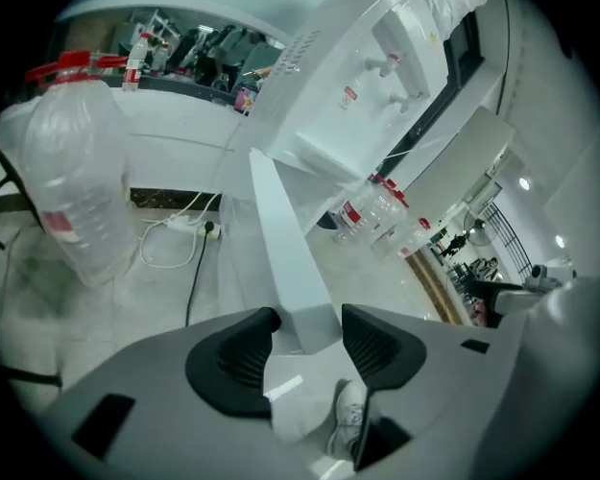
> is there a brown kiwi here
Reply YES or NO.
NO
> Point to the white power strip, then give the depth in cm.
181,223, 47 cm
